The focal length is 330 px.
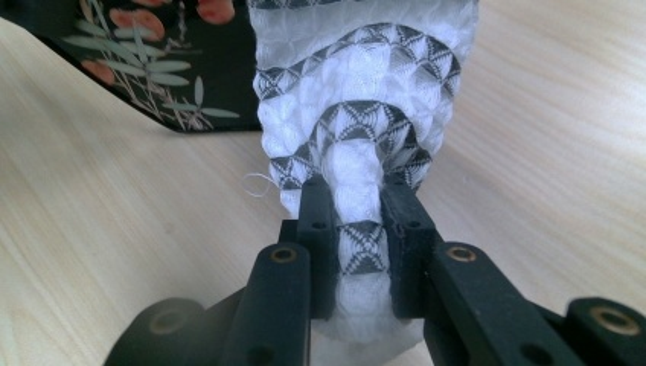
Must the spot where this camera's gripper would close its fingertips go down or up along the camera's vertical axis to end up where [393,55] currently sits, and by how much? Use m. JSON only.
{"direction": "up", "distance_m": 0.044}

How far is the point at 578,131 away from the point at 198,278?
0.726ft

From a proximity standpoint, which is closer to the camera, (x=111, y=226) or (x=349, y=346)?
(x=349, y=346)

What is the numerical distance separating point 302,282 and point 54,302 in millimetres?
173

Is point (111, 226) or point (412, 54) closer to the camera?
point (412, 54)

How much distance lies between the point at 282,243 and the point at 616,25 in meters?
0.271

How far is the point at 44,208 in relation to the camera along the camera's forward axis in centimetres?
18.8

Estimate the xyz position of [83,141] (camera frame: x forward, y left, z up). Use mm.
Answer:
(206, 150, 26)

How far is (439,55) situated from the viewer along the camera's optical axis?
10.1 centimetres

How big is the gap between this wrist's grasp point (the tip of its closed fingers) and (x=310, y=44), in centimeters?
5.7

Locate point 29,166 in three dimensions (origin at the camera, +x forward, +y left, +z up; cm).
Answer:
(20.0, 17.8, 1.0)

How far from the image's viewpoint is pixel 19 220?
0.186 meters

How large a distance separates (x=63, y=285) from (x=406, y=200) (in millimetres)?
182

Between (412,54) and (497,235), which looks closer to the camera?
(412,54)

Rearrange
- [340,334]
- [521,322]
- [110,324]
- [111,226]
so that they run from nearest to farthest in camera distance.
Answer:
[521,322], [340,334], [110,324], [111,226]

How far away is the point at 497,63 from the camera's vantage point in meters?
0.209

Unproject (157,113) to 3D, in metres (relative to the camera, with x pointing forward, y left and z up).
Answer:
(0.190, 0.095, 0.040)

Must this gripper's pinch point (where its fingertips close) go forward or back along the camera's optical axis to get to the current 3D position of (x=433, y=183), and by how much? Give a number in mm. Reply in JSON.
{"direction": "forward", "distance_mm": 66}

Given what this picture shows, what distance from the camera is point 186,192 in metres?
0.186

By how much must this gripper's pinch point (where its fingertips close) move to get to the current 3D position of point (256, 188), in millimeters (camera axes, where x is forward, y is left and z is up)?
(72, 45, 3)

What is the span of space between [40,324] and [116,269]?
0.041 metres

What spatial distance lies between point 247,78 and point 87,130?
118mm

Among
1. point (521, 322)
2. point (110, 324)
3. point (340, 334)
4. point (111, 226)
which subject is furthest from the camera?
point (111, 226)

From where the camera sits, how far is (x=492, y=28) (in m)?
0.221

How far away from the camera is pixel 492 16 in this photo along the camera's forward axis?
0.226m

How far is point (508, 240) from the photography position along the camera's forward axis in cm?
16.4

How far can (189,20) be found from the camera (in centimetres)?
14.5
